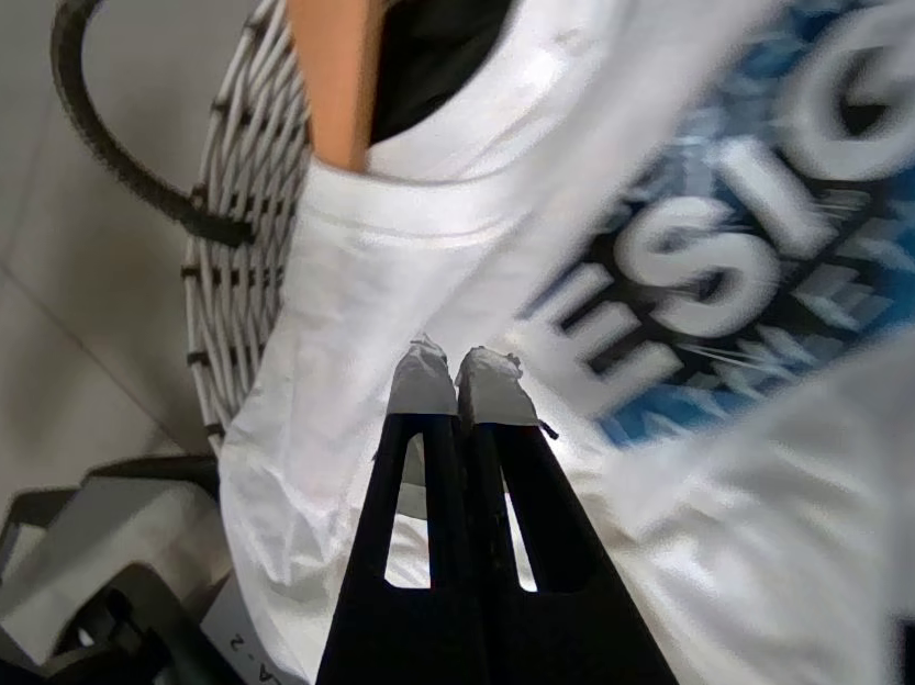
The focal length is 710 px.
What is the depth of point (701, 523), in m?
0.214
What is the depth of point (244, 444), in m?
0.335
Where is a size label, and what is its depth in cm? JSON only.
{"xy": [759, 261], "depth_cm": 20.1}
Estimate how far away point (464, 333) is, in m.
0.251
